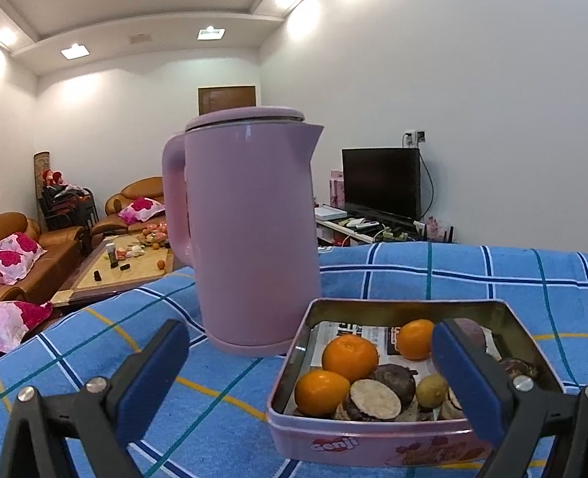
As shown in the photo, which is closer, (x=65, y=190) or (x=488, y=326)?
(x=488, y=326)

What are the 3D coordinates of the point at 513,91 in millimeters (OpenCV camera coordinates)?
(1067, -734, 1003)

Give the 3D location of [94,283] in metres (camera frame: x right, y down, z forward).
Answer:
(-1.047, 0.229, 1.269)

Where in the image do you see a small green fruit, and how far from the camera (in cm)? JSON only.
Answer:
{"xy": [432, 391], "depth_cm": 17.4}

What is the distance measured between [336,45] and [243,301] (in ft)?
8.89

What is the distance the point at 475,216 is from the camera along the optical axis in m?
1.39

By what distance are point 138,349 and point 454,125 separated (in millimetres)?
1741

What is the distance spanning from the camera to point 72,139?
3119mm

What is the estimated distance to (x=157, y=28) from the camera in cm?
272.3

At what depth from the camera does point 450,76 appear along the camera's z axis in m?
1.33

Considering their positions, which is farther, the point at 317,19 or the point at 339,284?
the point at 317,19

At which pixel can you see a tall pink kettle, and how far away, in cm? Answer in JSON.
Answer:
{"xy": [250, 232], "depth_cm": 24.6}

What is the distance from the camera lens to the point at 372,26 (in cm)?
176.6

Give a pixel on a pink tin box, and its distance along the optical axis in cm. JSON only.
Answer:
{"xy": [380, 445], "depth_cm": 13.4}

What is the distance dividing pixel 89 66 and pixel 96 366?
475.7 centimetres

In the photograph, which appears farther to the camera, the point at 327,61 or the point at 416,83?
the point at 327,61

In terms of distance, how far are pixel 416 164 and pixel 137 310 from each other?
1.65m

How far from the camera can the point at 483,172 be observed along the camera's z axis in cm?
129.5

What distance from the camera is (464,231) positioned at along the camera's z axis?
1476 mm

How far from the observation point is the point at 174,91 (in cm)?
362.2
